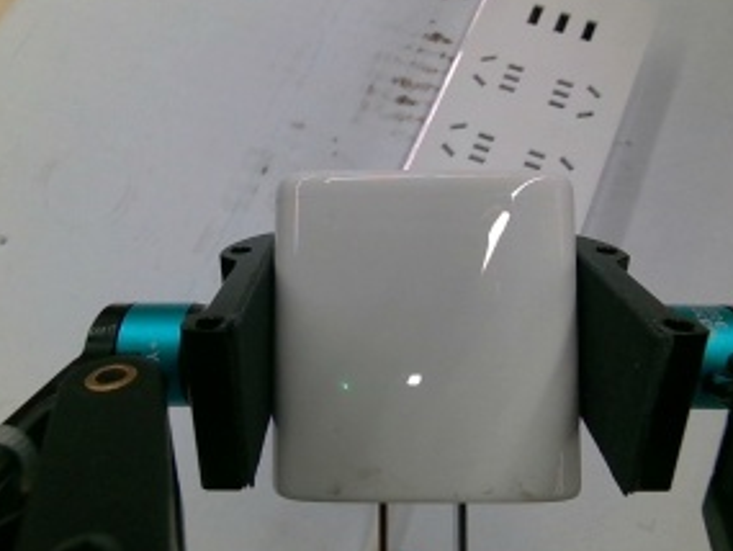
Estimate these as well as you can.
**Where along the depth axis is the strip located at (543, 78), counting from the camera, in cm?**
27.3cm

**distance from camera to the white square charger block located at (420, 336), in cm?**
8.8cm

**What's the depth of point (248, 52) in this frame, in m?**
0.327m

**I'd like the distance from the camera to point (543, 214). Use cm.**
8.9cm

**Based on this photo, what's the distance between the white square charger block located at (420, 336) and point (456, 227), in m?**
0.018m

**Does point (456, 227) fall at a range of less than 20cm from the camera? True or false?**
true

